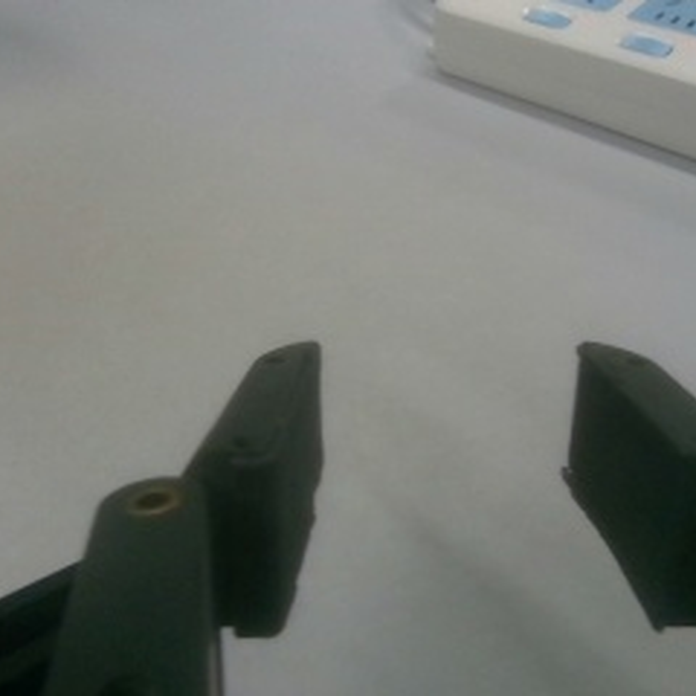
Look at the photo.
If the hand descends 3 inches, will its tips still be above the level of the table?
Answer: No.
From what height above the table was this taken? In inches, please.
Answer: It's 5.5 inches up.
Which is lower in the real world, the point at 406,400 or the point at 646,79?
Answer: It's the point at 406,400.
